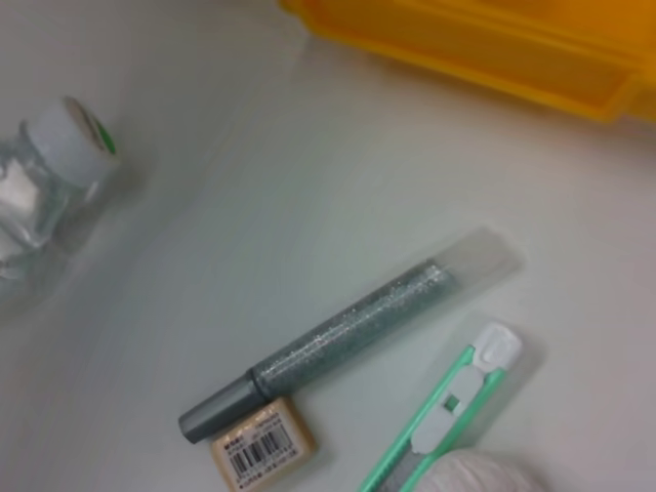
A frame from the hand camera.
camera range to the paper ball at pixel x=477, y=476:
18.6 cm
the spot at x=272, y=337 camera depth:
23.3 cm
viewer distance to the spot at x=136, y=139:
26.3 cm
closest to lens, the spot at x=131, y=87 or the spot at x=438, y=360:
the spot at x=438, y=360
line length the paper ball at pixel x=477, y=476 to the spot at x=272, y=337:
8.8 cm
